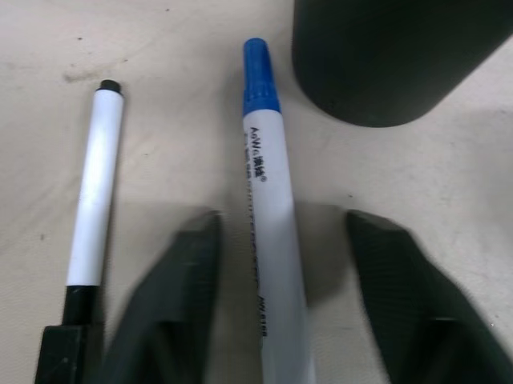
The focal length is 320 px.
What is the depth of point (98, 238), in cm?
10.2
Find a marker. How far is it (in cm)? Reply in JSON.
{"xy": [287, 362], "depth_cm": 8.4}
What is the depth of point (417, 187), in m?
0.11
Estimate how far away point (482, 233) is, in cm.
10.8
